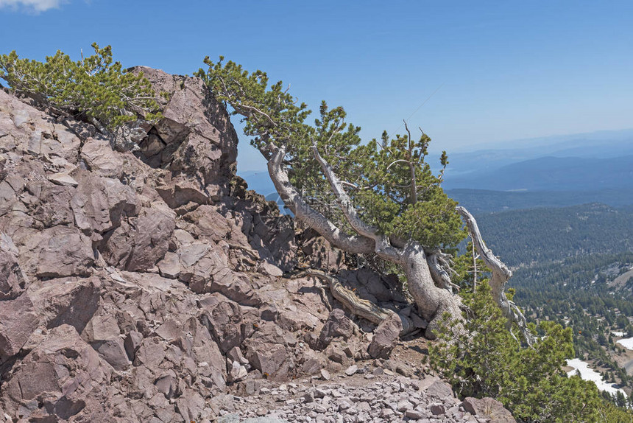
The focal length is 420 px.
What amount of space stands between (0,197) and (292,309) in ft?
29.8

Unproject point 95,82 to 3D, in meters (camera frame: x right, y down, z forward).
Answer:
(-7.72, -4.48, 14.54)

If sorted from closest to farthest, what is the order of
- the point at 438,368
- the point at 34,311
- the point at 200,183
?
the point at 34,311 → the point at 438,368 → the point at 200,183

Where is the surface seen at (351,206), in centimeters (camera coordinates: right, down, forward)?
(153, -21, 1827)

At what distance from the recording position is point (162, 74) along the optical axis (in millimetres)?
18219

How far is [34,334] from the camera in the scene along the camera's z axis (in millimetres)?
9359

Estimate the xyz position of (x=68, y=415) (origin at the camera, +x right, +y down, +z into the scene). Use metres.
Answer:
(-5.43, 4.46, 9.09)

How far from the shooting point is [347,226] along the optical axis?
64.0 feet

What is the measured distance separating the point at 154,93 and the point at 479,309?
569 inches

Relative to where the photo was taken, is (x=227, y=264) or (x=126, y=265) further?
(x=227, y=264)

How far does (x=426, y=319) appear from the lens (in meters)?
16.5

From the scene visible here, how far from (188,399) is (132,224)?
5497 mm

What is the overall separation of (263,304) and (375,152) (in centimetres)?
926

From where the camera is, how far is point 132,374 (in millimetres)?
10477

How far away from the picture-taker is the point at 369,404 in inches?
433

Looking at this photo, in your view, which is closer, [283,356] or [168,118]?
[283,356]

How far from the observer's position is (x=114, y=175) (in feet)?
44.0

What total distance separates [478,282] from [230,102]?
13483 mm

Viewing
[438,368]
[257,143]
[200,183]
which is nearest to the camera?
[438,368]

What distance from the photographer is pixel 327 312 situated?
51.2 ft

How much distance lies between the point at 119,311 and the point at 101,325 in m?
0.55

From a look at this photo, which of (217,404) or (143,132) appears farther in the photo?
(143,132)

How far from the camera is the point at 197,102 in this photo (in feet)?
59.8
